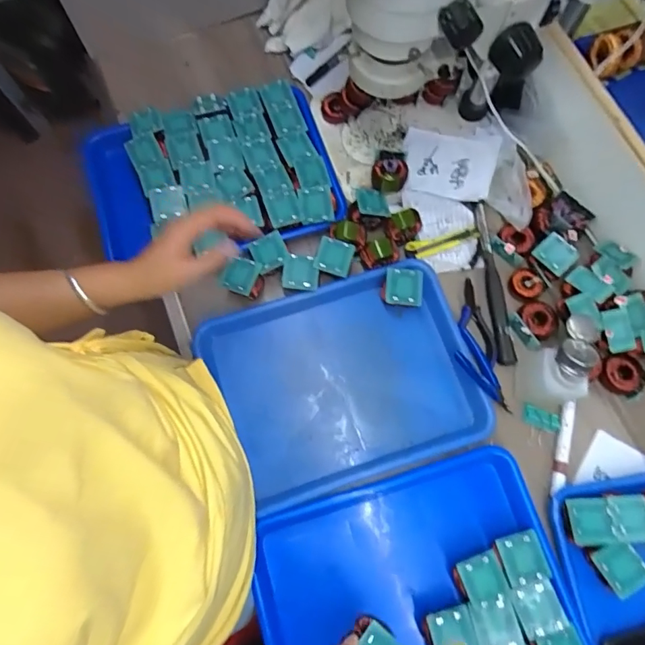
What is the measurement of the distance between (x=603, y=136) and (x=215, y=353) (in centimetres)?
57.1

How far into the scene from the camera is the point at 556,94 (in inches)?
24.56

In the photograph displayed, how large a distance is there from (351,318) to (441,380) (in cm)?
14.3

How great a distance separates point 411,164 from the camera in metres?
0.653

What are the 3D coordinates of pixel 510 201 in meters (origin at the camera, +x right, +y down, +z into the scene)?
(0.256, -0.165, 0.622)

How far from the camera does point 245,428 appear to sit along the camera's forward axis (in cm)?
57.5

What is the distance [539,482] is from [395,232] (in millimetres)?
368

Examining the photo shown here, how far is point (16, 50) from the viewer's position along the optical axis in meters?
1.387

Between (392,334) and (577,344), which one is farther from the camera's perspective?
(392,334)

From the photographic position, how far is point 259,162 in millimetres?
634

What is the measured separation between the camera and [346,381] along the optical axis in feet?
1.965

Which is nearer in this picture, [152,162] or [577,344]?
[577,344]

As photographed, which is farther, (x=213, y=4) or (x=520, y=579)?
(x=213, y=4)

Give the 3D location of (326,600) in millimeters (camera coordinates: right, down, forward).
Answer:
(4, 307, 503)

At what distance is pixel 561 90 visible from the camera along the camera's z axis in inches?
24.11

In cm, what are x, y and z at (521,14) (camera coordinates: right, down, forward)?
(21.6, -33.6, 49.7)

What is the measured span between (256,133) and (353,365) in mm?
354

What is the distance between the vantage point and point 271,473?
1.813 feet

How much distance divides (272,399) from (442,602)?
1.000ft

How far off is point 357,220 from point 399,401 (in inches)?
9.81

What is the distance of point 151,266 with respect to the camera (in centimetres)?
44.4

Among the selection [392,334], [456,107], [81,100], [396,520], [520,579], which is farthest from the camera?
[81,100]

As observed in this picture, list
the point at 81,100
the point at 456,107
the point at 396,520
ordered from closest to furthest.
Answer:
the point at 396,520
the point at 456,107
the point at 81,100
